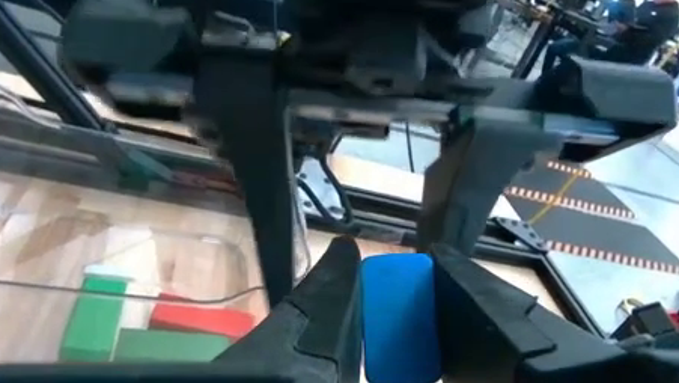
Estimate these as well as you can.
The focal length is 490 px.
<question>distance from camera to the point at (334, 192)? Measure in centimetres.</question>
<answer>56.8 cm</answer>
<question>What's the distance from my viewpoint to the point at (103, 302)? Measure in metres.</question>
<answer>0.358 m</answer>
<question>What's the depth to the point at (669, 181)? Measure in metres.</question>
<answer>4.694 m</answer>
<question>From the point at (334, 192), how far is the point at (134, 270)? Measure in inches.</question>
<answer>9.4 in</answer>
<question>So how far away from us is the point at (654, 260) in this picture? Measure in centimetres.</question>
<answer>309.6 cm</answer>
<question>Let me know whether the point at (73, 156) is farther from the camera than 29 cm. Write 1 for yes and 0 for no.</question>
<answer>1</answer>
